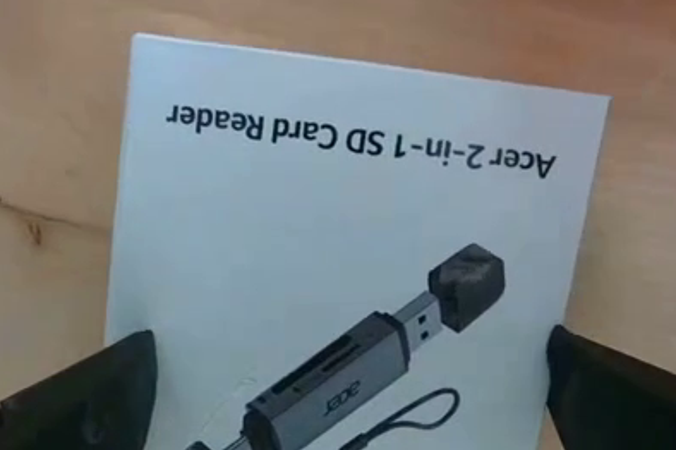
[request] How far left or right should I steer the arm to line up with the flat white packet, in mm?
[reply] left by 3 millimetres
